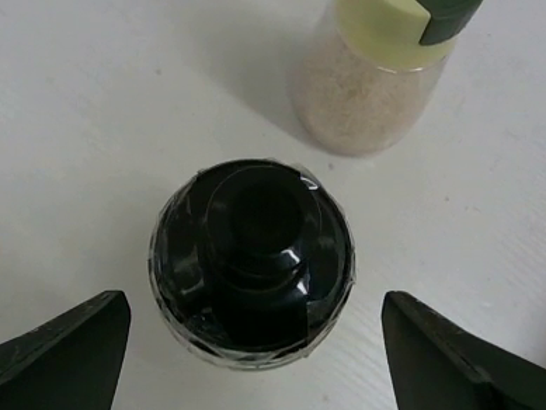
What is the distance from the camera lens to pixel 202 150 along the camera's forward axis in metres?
0.270

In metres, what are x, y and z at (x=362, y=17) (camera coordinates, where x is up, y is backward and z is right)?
(0.063, -0.188, 0.030)

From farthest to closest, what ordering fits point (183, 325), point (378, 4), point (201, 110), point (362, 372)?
point (201, 110) > point (362, 372) > point (378, 4) > point (183, 325)

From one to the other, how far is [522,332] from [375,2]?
0.173 meters

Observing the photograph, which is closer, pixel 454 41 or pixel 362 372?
pixel 454 41

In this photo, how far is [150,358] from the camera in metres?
0.243

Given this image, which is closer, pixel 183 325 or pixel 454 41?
pixel 183 325

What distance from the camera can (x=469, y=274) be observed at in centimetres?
26.4

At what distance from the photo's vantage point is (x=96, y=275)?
250 millimetres

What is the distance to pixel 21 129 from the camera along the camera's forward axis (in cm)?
26.6

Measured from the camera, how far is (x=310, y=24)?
292 millimetres

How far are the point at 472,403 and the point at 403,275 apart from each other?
0.182 metres

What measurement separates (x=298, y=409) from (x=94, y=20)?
216mm

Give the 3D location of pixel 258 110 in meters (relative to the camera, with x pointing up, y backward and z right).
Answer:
(0.047, -0.278, -0.007)

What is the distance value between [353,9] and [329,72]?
40mm

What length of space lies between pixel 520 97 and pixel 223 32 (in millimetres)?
158

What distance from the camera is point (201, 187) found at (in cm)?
14.5

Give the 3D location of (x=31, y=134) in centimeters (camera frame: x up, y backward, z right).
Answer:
(3.4, -26.5, -11.7)

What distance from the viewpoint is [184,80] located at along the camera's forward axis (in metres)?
0.279

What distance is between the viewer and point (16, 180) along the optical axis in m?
0.259

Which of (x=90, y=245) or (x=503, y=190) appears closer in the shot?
(x=90, y=245)

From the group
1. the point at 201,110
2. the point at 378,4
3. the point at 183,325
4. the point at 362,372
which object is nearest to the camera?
the point at 183,325

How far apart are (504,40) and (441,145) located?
72mm
